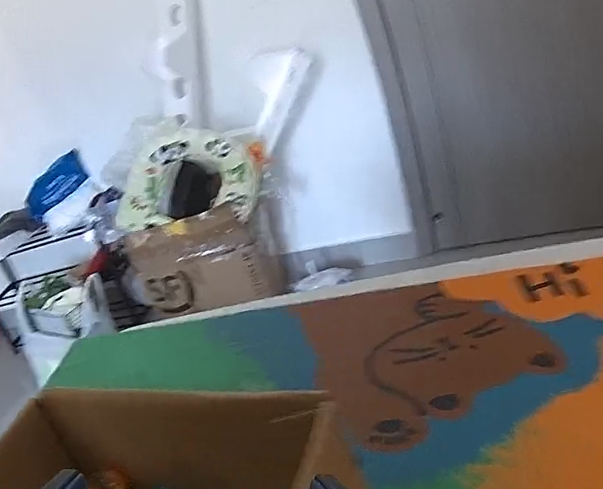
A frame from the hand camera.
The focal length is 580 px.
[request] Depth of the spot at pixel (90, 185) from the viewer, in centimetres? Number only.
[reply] 195.6
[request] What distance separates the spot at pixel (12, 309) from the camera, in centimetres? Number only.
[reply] 215.0
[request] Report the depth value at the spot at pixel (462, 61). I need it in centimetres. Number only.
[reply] 172.2
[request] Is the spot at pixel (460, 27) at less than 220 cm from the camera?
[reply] yep
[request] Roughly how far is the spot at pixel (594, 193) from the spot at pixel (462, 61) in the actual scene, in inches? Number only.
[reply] 25.6
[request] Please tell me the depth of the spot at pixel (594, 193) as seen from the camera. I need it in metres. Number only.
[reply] 1.855
